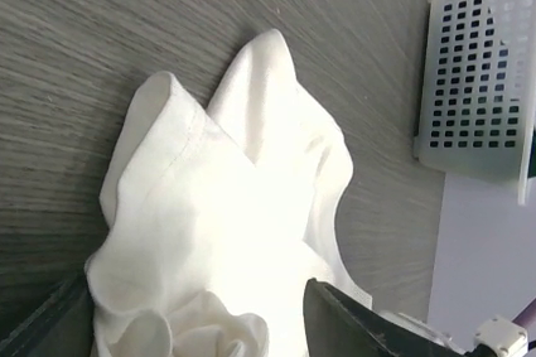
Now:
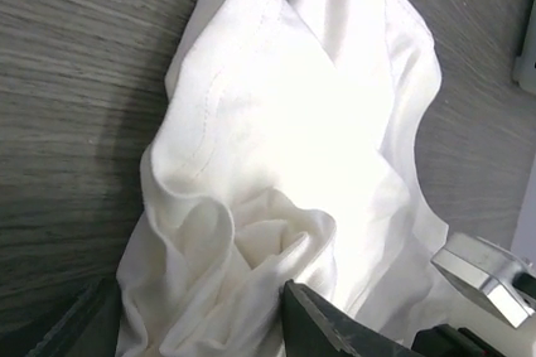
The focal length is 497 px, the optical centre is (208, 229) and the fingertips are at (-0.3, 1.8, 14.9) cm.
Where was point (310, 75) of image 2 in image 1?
[235, 182]
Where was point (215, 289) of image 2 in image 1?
out of view
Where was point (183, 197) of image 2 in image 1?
[122, 313]
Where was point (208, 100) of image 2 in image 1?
[143, 216]
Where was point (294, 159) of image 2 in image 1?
[224, 261]
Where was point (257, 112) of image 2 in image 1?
[189, 221]
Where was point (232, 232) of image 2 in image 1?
[170, 345]
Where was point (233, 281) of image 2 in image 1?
out of view
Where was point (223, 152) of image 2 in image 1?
[159, 263]
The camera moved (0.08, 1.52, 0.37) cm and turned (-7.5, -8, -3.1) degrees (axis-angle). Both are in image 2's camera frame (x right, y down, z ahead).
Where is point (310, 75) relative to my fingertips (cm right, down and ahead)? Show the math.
Match in image 1: (235, 182)
Lens distortion: small
Corrected for the turn = (235, 182) rotated by (7.5, 8, 3.1) degrees = (311, 117)
Shift in y = 117 - 75 = 42 px
Pixels from centre = 117 - 229 = -112 px
Depth = (focal length · move down - pixels from centre · move ahead) / shift = (497 · 1.52 - (-112) · 0.37) / 42 = (755.44 - (-41.44)) / 42 = 796.88 / 42 = 19.0 cm
Right of the camera ≈ 4.0 cm
Down from the camera ≈ -6.0 cm
From the fingertips = (right, down, depth) - fingertips = (4.0, -6.0, 19.0) - (-0.3, 1.8, 14.9) = (4.3, -7.8, 4.1) cm
Between the fingers? no
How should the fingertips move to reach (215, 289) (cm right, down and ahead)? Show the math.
Match in image 1: out of view, so can't triangulate
Depth by eye ≈ 13.8 cm
Right of the camera = (x - centre x) · depth / focal length = (215 - 208) · 13.8 / 497 = 0.2 cm
Down from the camera = (y - centre y) · depth / focal length = (289 - 229) · 13.8 / 497 = 1.7 cm
From the fingertips = (right, down, depth) - fingertips = (0.2, 1.7, 13.8) - (-0.3, 1.8, 14.9) = (0.5, -0.1, -1.1) cm
Between the fingers? yes
